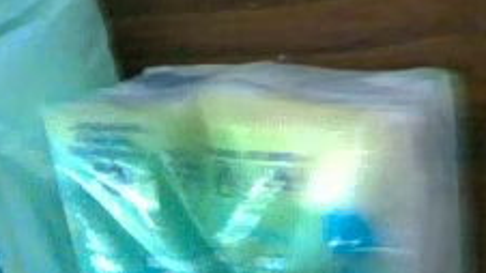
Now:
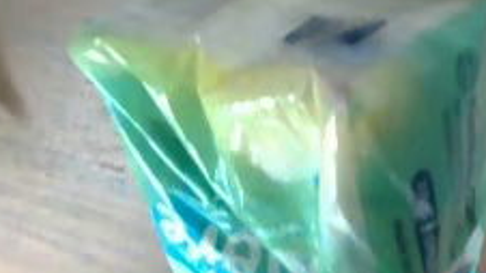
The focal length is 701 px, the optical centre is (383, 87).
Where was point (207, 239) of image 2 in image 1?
moved
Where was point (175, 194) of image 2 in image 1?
moved
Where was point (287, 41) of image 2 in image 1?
moved
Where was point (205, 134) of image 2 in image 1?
moved
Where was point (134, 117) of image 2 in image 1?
moved
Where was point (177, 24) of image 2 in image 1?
moved
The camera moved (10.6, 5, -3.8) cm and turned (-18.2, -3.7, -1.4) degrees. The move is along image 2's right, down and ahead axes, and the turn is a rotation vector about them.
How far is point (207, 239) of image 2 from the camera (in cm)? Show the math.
In image 1: it moved, so can't triangulate
Depth ~ 8.8 cm
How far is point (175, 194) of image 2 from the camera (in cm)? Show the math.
In image 1: it moved, so can't triangulate
Depth ~ 8.7 cm
